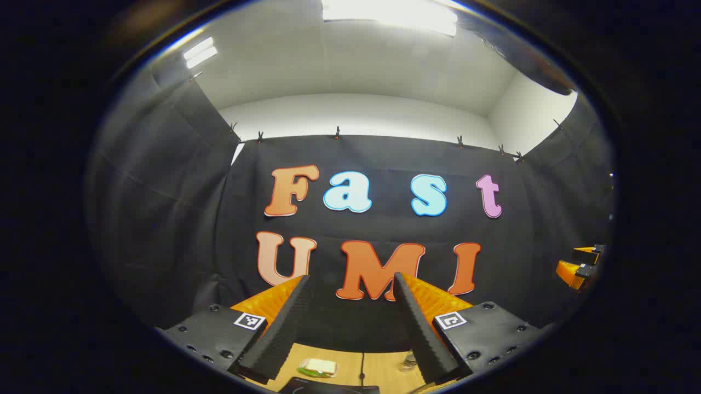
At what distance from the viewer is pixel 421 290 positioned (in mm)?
118

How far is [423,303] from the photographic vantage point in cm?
9.9

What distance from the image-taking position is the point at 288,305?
103 mm

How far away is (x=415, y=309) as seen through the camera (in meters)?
0.092
